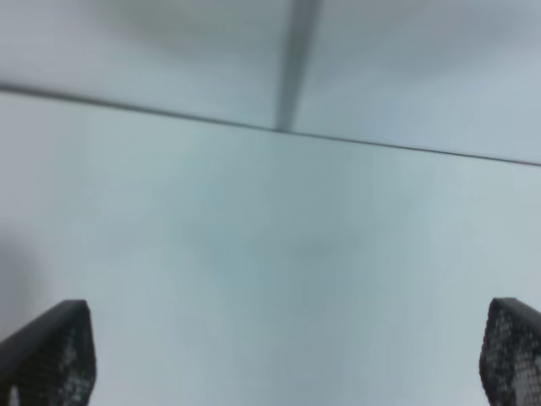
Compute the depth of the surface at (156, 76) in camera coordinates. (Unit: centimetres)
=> approx. 31.2 centimetres
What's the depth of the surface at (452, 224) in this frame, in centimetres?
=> approx. 33.2 centimetres
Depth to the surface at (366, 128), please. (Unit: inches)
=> approx. 13.1 inches
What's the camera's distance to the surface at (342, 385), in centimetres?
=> approx. 31.6 centimetres
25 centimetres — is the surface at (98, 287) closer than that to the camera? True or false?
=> false
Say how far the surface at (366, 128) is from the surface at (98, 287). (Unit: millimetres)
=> approx. 196 millimetres
